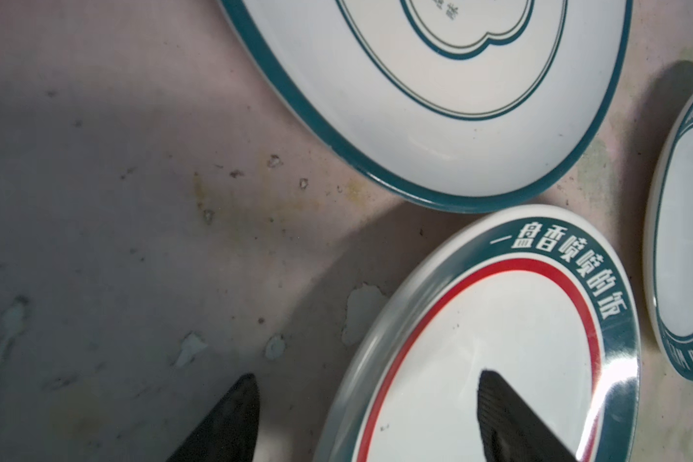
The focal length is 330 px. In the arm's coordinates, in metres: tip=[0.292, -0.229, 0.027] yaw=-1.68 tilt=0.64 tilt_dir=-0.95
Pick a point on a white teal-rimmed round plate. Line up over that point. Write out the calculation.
White teal-rimmed round plate: at (416, 3)
Spot straight below the gripper: (358, 381)
Offset right in the picture ≈ 0.027 m
Offset up in the picture ≈ 0.111 m
Picture right, in the arm's axes = (cos(yaw), sin(yaw)) = (cos(-1.68), sin(-1.68)) = (-0.109, -0.994)
Picture up, in the arm's axes = (-sin(yaw), cos(yaw)) = (0.994, -0.109)
Move = offset right · picture right + offset up · picture up = 0.027 · (-0.109, -0.994) + 0.111 · (0.994, -0.109) = (0.107, -0.039) m
Target = tip + move = (0.292, -0.229) + (0.107, -0.039) = (0.399, -0.268) m
Length of the move = √(0.107² + (-0.039)²) = 0.114 m
Lined up already (within 0.02 m)? 0.114 ≥ 0.02, so no
